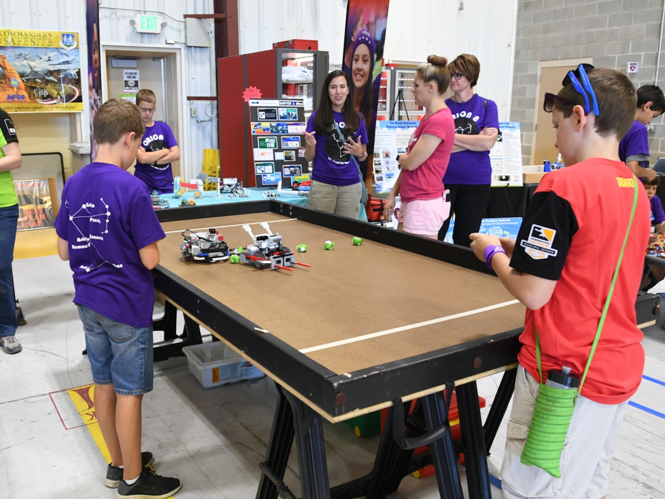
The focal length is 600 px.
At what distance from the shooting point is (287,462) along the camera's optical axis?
234 cm

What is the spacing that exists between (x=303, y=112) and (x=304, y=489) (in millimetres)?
5094

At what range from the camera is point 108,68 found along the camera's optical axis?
23.8 feet

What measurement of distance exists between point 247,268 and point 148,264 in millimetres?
531

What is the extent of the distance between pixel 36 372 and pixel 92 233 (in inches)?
69.9

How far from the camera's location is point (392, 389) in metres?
1.44

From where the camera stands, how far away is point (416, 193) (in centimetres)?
347

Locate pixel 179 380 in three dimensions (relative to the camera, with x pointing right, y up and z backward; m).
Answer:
(-0.86, -0.73, -3.32)

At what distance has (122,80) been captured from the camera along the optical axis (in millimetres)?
7324

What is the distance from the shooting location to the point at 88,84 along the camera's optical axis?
6398 mm

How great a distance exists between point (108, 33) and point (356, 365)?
21.6 ft

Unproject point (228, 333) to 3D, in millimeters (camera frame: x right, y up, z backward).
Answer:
(-311, -251, -1786)

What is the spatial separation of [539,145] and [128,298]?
9501mm

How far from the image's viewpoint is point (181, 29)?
726 centimetres

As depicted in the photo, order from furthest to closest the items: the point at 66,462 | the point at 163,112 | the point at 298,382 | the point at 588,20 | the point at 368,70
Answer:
the point at 588,20 → the point at 163,112 → the point at 368,70 → the point at 66,462 → the point at 298,382

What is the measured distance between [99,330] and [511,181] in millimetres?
4978

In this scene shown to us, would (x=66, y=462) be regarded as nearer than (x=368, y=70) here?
Yes

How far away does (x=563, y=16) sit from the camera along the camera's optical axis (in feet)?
32.6

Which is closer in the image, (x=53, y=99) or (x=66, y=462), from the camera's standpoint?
(x=66, y=462)

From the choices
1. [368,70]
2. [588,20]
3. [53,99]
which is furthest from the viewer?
[588,20]

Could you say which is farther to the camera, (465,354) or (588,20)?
(588,20)

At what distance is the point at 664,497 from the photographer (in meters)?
2.42

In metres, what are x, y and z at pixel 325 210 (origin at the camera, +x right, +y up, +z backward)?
(-0.05, 0.27, -4.26)
